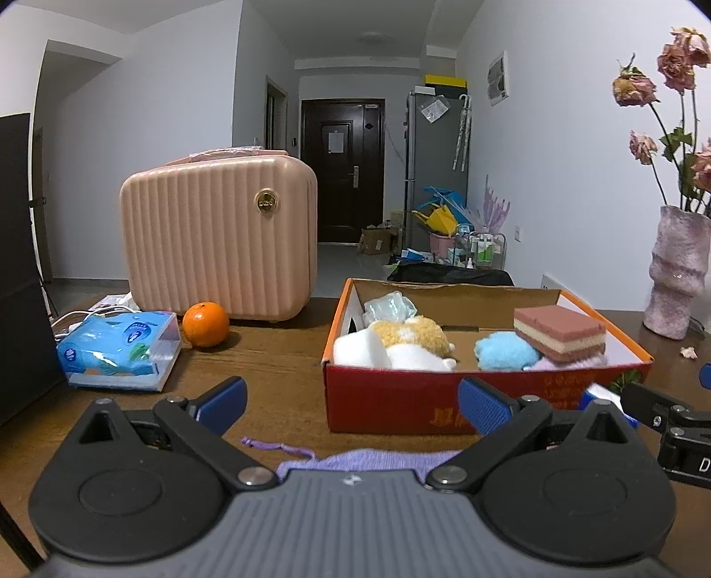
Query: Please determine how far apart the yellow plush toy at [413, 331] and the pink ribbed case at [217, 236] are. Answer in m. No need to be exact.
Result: 0.3 m.
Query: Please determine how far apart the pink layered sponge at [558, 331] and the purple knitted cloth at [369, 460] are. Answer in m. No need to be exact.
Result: 0.2 m.
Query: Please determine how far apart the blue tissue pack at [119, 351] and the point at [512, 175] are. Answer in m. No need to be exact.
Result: 2.1 m.
